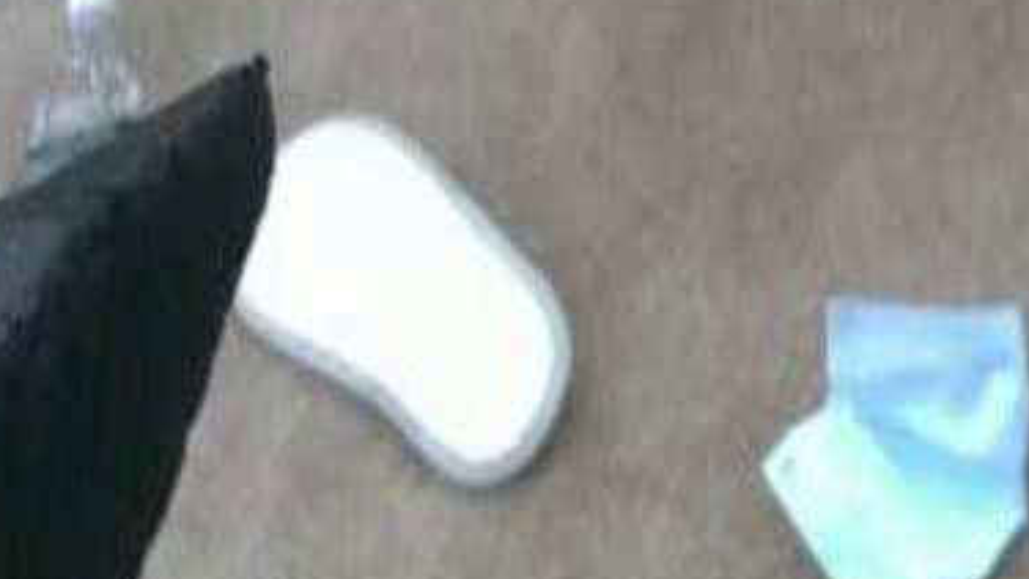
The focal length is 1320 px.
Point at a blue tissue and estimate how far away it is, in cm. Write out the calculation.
Location: (904, 476)
Endpoints: (766, 478), (1024, 487)
Span in the image = sqrt((1024 - 766)^2 + (487 - 478)^2) = 258 px
Physical span: about 10.5 cm
Distance = focal length * physical span / span in the image = 1320 * 10.5 / 258 = 53.7 cm
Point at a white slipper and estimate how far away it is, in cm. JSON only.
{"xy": [382, 284], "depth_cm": 67.9}
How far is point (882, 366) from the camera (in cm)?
52.7
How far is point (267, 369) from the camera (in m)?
0.71
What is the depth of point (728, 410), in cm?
61.3
